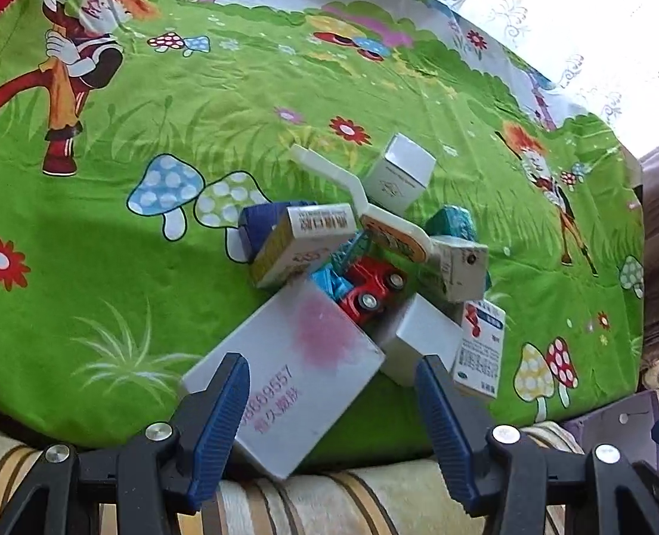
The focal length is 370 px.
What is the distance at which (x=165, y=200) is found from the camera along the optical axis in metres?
0.213

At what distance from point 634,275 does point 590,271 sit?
0.111m

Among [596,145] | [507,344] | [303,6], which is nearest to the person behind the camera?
[507,344]

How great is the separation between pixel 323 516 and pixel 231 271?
144 millimetres

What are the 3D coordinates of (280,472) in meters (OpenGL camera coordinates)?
(-0.022, -0.093, -0.147)

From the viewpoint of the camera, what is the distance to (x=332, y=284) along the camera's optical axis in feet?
0.724

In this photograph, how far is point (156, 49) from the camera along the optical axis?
0.266 meters

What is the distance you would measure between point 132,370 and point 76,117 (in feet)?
0.624

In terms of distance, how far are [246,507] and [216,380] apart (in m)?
0.081

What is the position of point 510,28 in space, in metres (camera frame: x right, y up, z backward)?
(0.361, 0.477, -0.555)

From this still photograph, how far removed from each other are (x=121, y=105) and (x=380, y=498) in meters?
0.311

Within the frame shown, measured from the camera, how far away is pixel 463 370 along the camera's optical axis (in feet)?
0.672

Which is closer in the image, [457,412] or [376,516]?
[457,412]

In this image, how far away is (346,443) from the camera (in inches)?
7.86

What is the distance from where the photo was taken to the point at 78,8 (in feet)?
0.675

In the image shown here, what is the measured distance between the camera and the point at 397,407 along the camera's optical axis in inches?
8.70

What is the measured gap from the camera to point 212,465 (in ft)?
0.248

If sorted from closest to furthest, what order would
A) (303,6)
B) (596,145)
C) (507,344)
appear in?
1. (507,344)
2. (303,6)
3. (596,145)

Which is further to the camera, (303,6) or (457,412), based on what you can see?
(303,6)

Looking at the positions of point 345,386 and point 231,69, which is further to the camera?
point 231,69

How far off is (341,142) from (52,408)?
28.7cm

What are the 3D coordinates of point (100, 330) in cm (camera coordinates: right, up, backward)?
(-12.3, -3.4, -16.9)

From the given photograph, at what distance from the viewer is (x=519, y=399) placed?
0.875 feet
